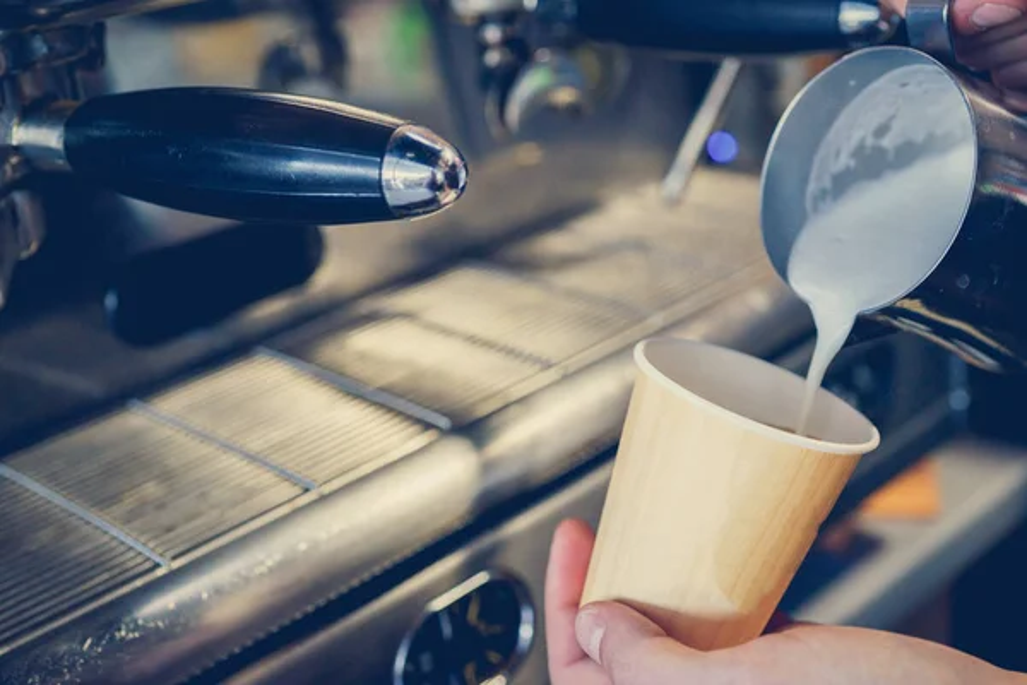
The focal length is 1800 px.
Width of the beige paper cup @ <716, 490> greater than 150 millimetres? Yes or no?
No
From this photo, how wide is the black rubber grip @ <235, 153>, in millimetres?
38
Guess the length of the cup rim. Report lengths in millimetres.
80
How far does the camera sit from the black rubber grip @ <235, 153>, in millimetres?
541
